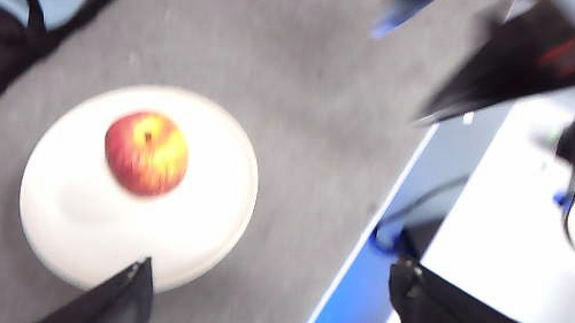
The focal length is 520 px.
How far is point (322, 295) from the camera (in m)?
0.44
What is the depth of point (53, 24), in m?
0.53
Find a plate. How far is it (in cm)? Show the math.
Position in the image: (87, 229)
Opposite edges: (22, 182), (257, 193)
Size in the image = √((257 − 22)² + (193 − 182)²) = 235 px
True size ≈ 20.2 cm
Depth = focal length × true size / size in the image = 520 × 20.2 / 235 = 44.7 cm
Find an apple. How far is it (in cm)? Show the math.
Position in the image: (146, 152)
Opposite edges: (146, 112), (146, 195)
Size in the image = 195 − 112 = 83 px
True size ≈ 7.3 cm
Depth = focal length × true size / size in the image = 520 × 7.3 / 83 = 45.7 cm
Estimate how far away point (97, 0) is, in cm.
57.2
